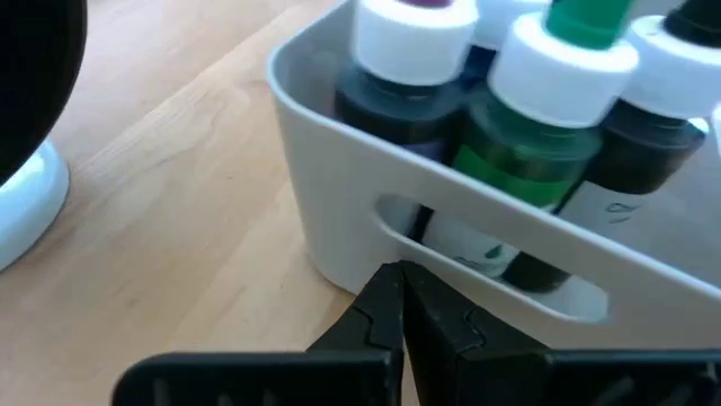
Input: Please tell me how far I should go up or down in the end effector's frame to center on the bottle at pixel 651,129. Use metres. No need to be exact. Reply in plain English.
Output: 0.04 m up in the wrist view.
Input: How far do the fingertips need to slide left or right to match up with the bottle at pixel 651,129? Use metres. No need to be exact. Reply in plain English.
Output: Something like 0.07 m to the right.
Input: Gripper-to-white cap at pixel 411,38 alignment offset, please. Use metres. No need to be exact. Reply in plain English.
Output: Move the gripper 0.00 m to the right and 0.06 m up.
